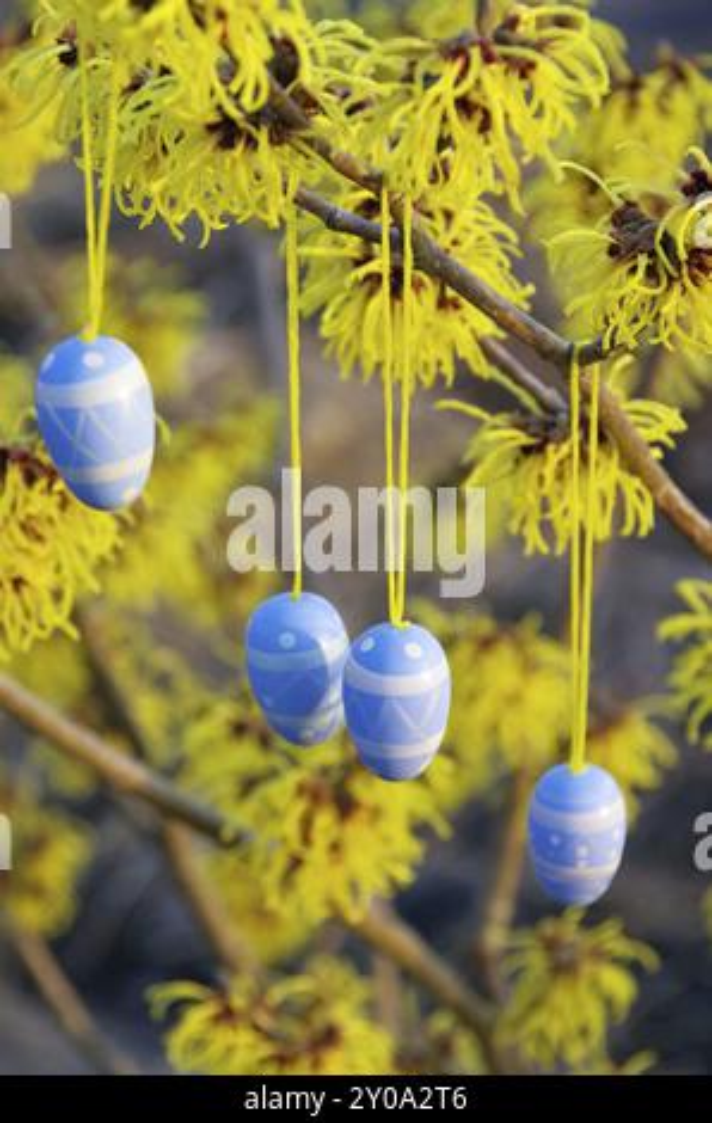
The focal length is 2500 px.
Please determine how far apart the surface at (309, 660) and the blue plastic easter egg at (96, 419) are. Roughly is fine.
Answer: 0.08 meters.
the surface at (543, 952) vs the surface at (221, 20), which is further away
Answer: The surface at (543, 952).
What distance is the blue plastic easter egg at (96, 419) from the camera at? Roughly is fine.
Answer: 0.50 meters.
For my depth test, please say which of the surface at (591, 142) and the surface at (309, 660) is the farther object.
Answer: The surface at (591, 142).
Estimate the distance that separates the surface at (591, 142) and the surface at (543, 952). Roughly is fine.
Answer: 0.24 meters.
